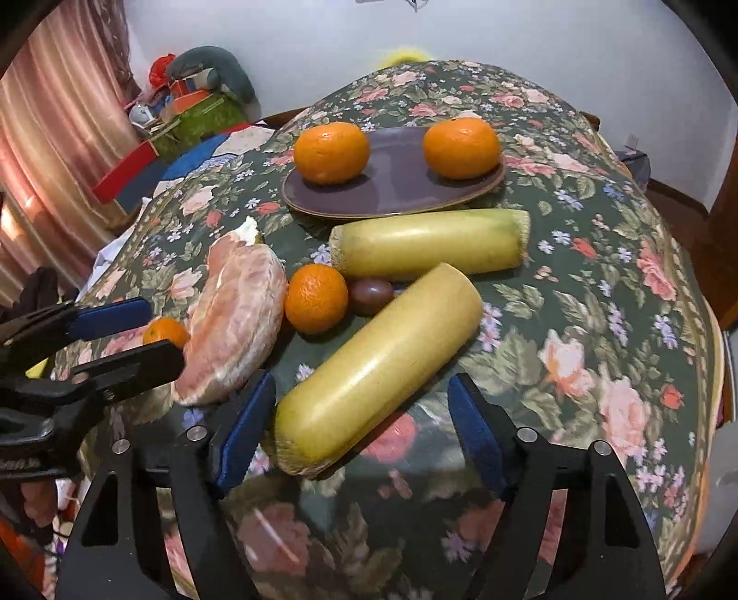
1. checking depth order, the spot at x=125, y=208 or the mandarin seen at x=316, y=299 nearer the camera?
the mandarin seen at x=316, y=299
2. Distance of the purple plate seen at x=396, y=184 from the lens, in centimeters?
22.1 centimeters
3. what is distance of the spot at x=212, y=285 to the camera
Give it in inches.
6.9 inches
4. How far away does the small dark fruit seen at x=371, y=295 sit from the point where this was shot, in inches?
5.8 inches
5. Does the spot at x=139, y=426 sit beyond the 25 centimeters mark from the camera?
no
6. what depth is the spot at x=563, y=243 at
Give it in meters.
0.156 meters
